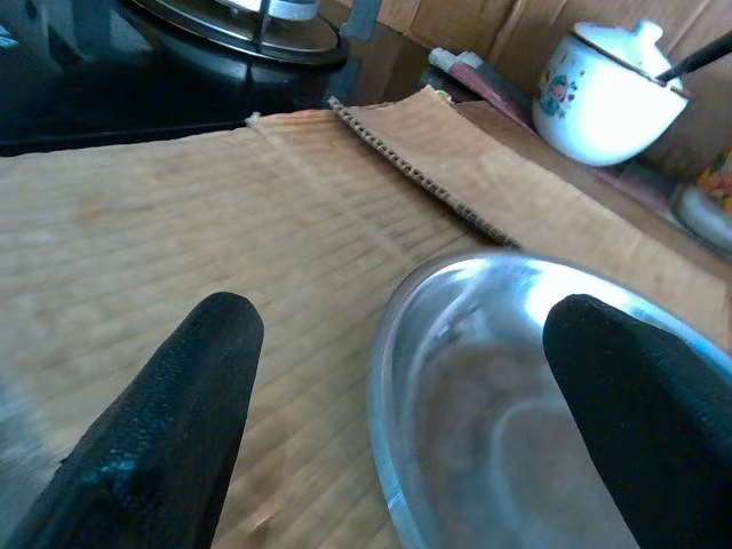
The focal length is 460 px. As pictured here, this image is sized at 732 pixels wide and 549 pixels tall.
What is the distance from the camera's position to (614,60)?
34.9 centimetres

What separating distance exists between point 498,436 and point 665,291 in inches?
7.08

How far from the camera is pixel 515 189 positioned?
0.29m

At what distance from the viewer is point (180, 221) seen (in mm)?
164

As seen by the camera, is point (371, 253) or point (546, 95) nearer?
point (371, 253)

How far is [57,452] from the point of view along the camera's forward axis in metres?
0.10

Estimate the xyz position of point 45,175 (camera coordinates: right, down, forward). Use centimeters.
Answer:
(-10.5, -3.1, 15.2)

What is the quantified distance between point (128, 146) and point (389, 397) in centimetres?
14.4

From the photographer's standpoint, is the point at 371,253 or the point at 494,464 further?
the point at 371,253

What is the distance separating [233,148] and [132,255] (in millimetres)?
84

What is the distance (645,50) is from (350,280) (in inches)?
13.43

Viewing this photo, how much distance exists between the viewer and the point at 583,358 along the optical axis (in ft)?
0.29

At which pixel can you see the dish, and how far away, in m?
(515, 378), 0.168 m

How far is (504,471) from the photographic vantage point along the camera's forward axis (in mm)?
139

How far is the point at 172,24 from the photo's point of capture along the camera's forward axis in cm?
29.6

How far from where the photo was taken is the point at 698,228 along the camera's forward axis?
381mm

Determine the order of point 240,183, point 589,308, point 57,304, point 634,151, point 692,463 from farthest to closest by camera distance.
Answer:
1. point 634,151
2. point 240,183
3. point 57,304
4. point 589,308
5. point 692,463

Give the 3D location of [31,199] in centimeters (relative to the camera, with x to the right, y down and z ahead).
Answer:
(-10.3, -2.2, 14.3)
